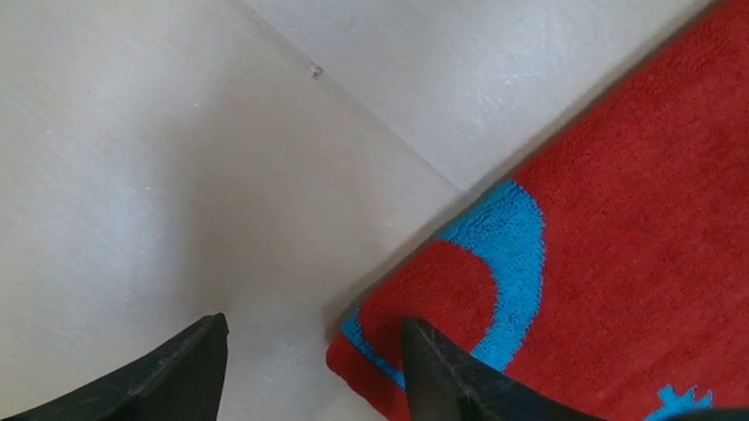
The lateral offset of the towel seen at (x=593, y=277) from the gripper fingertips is 0.090 metres right.
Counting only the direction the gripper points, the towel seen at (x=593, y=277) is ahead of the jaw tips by 0.019 metres.
